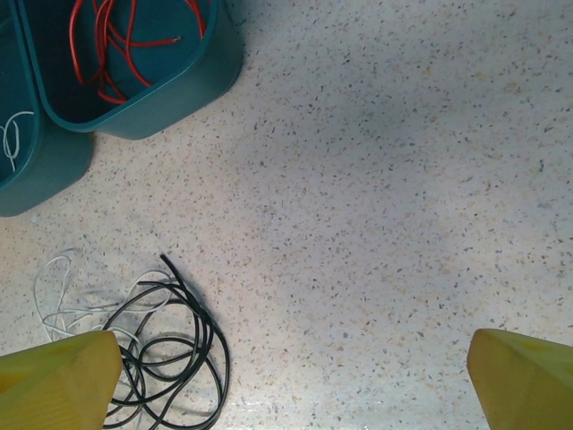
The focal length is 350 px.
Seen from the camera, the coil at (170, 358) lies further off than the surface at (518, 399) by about 8.4 in.
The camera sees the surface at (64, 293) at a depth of 13.0 in.
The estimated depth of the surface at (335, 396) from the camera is 9.6 in.
